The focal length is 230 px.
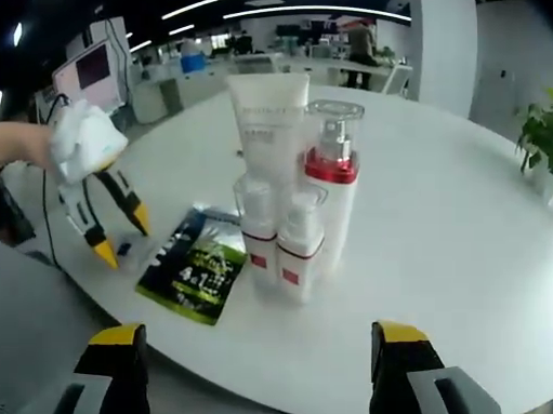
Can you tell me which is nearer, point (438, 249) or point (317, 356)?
point (317, 356)

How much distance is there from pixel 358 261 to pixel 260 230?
0.455ft

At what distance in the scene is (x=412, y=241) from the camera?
0.258m

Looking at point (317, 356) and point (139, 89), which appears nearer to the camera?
point (317, 356)

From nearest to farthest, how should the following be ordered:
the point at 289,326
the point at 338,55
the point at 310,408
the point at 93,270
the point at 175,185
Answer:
the point at 310,408 < the point at 289,326 < the point at 93,270 < the point at 175,185 < the point at 338,55

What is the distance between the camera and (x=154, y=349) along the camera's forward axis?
16.9cm

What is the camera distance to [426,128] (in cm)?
59.5

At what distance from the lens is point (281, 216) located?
5.87 inches

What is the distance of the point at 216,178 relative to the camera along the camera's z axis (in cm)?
39.0

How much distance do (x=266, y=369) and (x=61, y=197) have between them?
271mm

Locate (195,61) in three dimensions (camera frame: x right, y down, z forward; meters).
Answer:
(-1.032, -2.004, 2.497)

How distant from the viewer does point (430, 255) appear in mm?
239

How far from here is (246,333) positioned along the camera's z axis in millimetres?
186

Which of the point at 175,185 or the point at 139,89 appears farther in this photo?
the point at 139,89

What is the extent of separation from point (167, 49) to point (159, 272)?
18.288 ft

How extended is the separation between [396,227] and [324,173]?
186mm

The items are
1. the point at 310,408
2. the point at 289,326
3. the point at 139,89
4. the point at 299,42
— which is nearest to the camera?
the point at 310,408

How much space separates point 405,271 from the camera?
22.6 cm

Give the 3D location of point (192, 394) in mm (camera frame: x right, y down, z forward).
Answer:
(-72, 166, 143)

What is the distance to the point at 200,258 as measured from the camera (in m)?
0.250

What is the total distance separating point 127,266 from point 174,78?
3.217 m

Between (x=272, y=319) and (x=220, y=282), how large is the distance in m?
0.069

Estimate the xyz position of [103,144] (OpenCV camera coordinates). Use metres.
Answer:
(-0.154, -0.061, 0.158)
